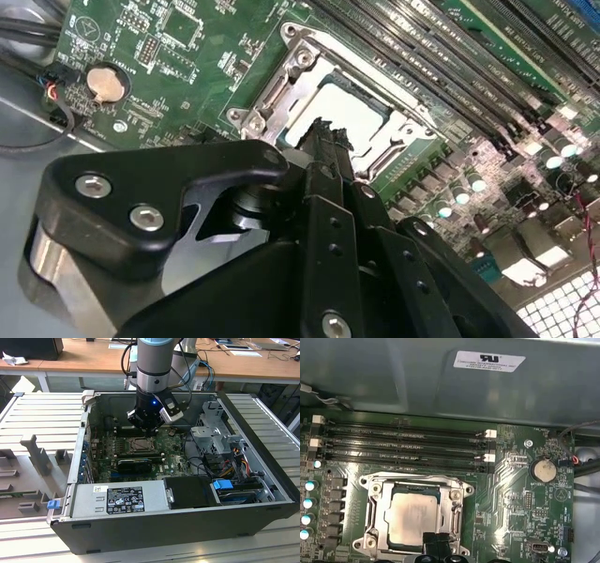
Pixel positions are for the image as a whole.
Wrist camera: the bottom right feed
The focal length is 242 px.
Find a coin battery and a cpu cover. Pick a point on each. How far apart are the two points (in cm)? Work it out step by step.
Coin battery: pixel (542, 471), depth ≈ 21.2 cm
Cpu cover: pixel (456, 505), depth ≈ 21.0 cm
Offset in the image plane ≈ 8.2 cm
Depth offset = 21.2 - 21.0 = 0.2 cm
Total distance = sqrt(offset in the image plane^2 + depth offset^2) = sqrt(8.2^2 + 0.2^2) = 8.2 cm
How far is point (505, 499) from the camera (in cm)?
21.5
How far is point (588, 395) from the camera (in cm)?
14.0
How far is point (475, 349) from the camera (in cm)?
10.2
